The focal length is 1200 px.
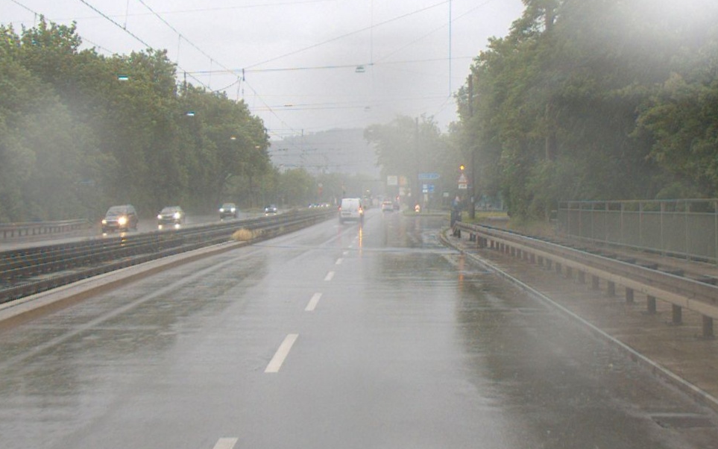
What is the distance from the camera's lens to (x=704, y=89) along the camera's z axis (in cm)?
3604

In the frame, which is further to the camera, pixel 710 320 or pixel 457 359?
pixel 710 320

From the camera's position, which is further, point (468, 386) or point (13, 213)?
point (13, 213)

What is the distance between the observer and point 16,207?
252ft

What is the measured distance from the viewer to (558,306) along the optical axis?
1734cm

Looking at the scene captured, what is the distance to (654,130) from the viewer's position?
36.8m

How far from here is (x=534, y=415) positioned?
336 inches

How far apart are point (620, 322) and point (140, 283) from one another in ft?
32.3

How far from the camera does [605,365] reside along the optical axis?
1131cm

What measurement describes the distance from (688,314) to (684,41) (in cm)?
2848

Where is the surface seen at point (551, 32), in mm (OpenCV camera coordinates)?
(7301, -6955, 45334)

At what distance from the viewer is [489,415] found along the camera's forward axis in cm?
855

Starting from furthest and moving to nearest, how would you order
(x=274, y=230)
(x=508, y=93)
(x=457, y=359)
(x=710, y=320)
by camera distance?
(x=274, y=230), (x=508, y=93), (x=710, y=320), (x=457, y=359)

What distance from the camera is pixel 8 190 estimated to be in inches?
3003

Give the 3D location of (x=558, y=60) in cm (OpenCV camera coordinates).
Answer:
(723, -569, 4328)

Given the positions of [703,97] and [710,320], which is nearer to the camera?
[710,320]

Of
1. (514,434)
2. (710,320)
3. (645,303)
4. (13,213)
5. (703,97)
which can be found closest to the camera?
(514,434)

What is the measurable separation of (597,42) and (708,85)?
4.59 metres

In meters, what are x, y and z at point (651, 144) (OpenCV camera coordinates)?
(10.34, -2.70, 42.16)

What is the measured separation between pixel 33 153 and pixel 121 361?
7012cm

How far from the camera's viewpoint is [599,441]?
7766mm

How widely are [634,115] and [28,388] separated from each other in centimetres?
3542

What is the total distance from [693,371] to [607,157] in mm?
40156
